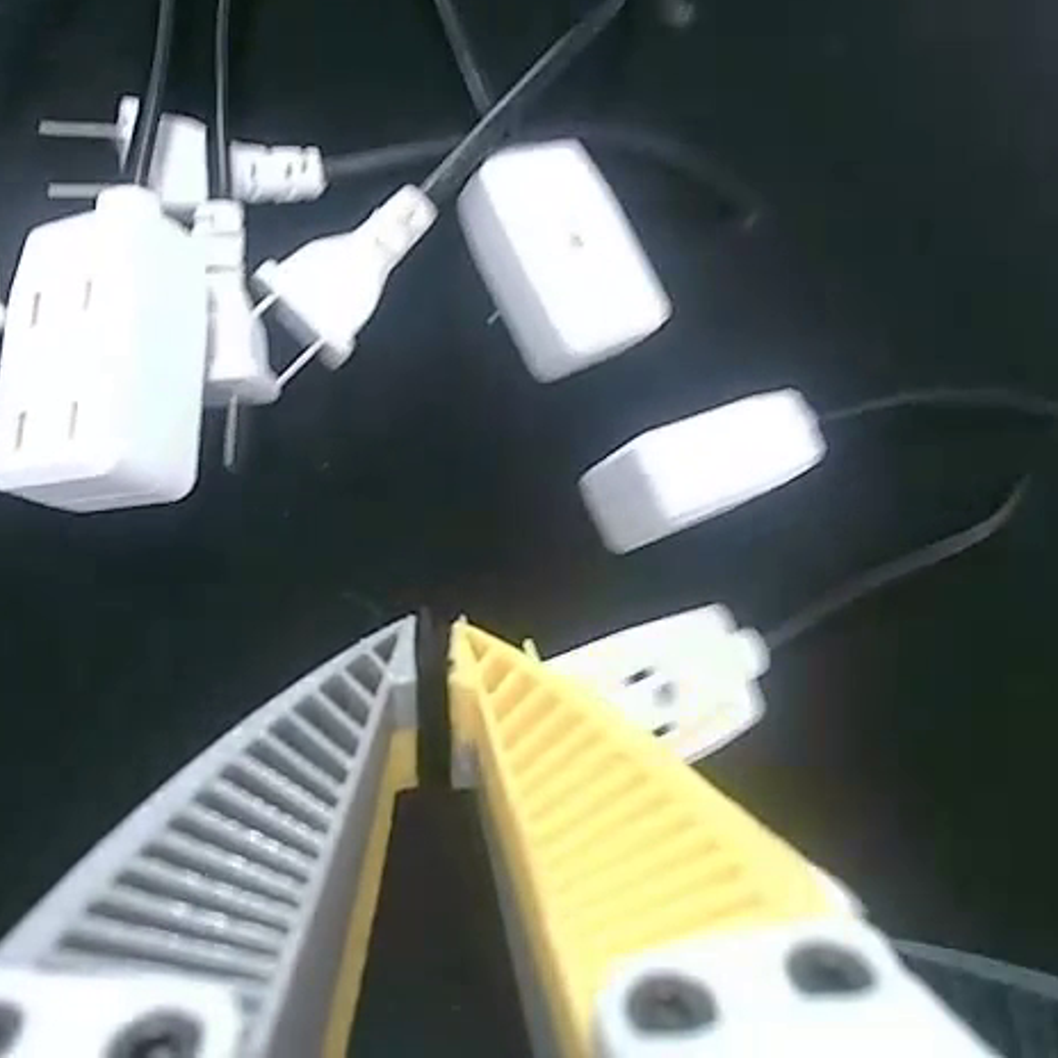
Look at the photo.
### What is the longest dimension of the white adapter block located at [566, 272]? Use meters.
about 0.049 meters

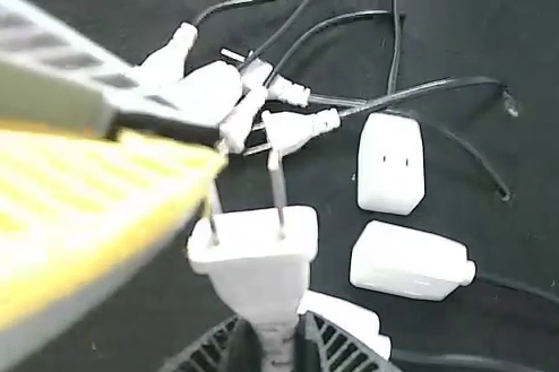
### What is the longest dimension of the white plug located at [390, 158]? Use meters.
about 0.051 meters

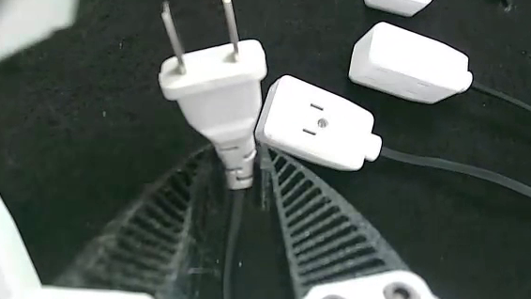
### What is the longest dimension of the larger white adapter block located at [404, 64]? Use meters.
about 0.056 meters

